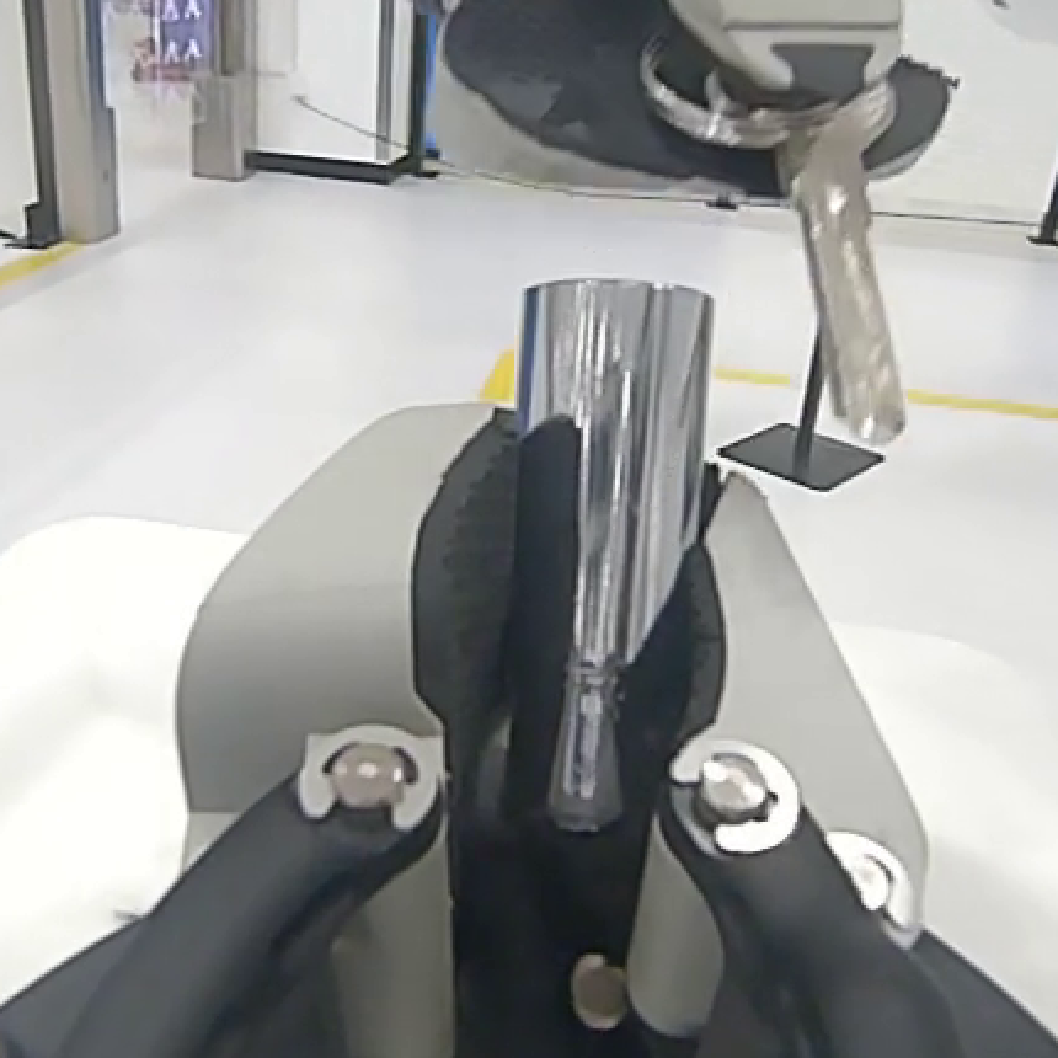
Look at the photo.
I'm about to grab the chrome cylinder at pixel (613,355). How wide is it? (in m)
0.014 m.
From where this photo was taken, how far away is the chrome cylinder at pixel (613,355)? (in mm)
105 mm.
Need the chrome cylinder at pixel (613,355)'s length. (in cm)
4.9 cm.
